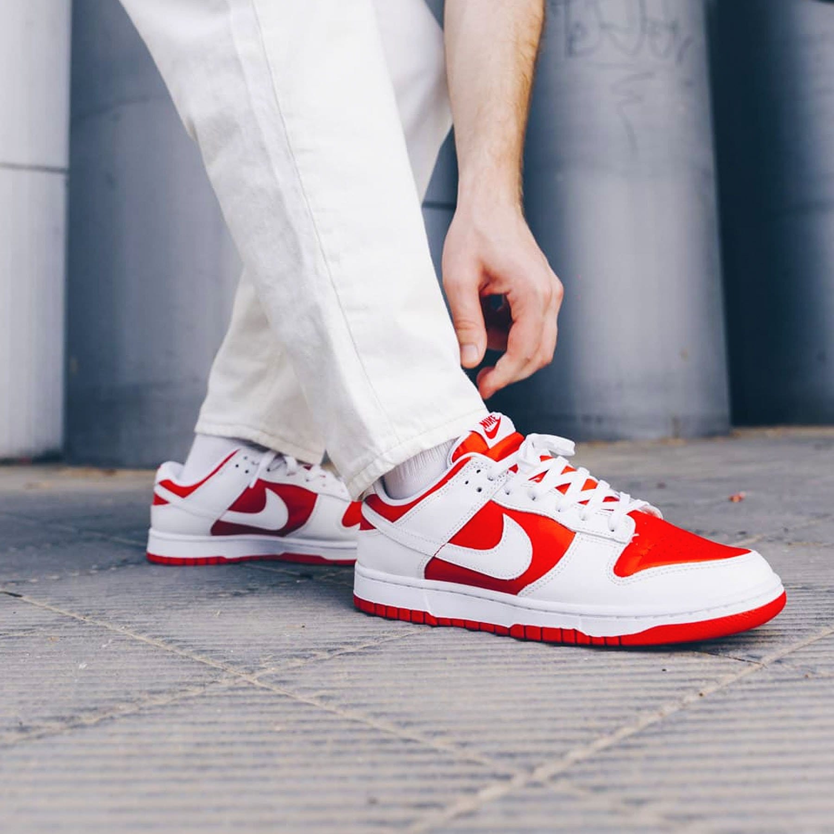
- the white midsole seen at (530,610) actual length: 28 cm
- distance camera to the red rubber outsole seen at (584,638): 83 cm
- the red and white sneaker seen at (550,554) real-world length: 29 cm
